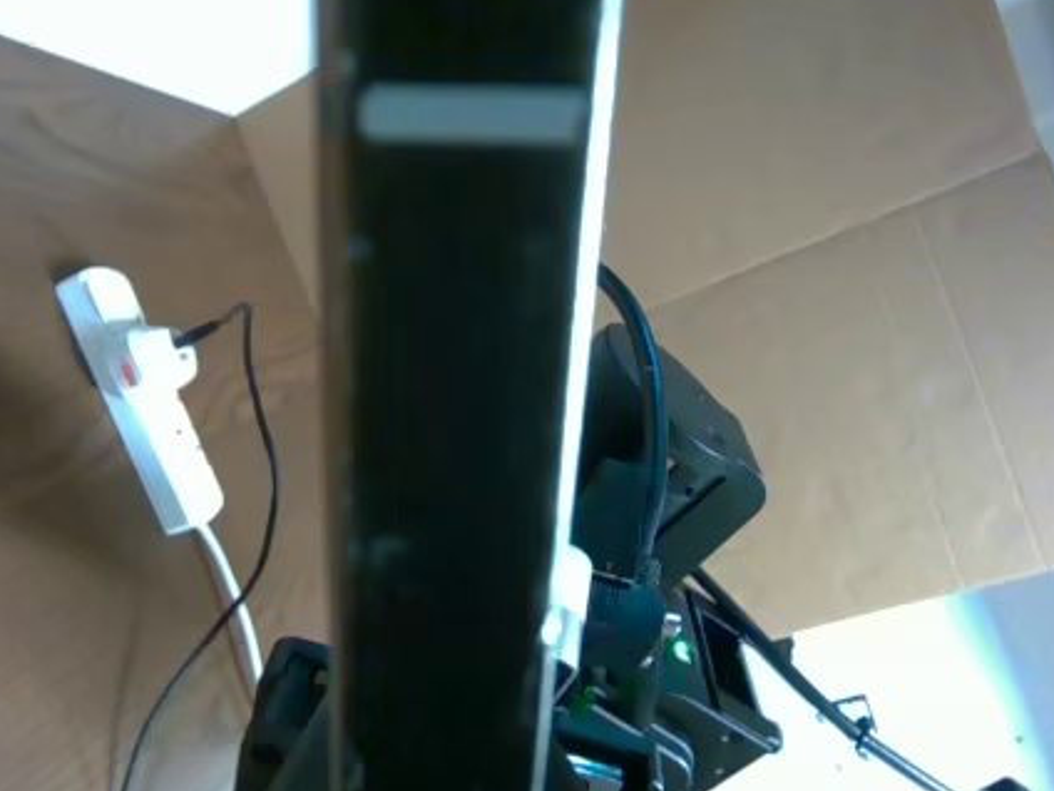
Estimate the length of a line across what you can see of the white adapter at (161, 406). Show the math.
True span ≈ 20.4 cm
Edge pixels: (96, 266), (212, 514)
Span in the image = √((212 − 96)² + (514 − 266)²) = 274 px
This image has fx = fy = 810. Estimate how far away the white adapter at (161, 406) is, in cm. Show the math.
Distance from the camera = focal length × true span / span in the image = 810 × 20.4 / 274 = 60.3 cm
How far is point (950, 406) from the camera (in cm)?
81.2
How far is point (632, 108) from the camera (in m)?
0.845
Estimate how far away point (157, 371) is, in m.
0.582
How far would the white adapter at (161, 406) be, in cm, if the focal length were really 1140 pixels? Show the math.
Distance from the camera = focal length × true span / span in the image = 1140 × 20.4 / 274 = 84.9 cm
